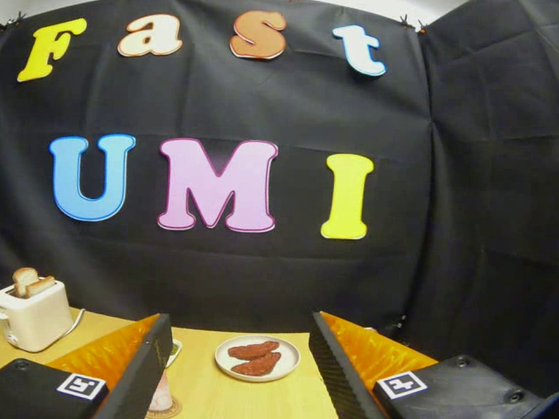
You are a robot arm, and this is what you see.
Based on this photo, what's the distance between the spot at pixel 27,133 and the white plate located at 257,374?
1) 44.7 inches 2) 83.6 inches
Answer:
1
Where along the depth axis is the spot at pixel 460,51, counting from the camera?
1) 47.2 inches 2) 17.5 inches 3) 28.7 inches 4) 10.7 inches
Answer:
3
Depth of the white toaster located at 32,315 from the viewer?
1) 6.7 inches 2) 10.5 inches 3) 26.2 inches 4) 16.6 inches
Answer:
4
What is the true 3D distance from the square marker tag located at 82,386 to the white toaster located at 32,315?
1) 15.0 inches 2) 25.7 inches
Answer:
2
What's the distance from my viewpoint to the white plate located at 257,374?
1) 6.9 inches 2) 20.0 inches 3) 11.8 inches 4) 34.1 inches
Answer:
2
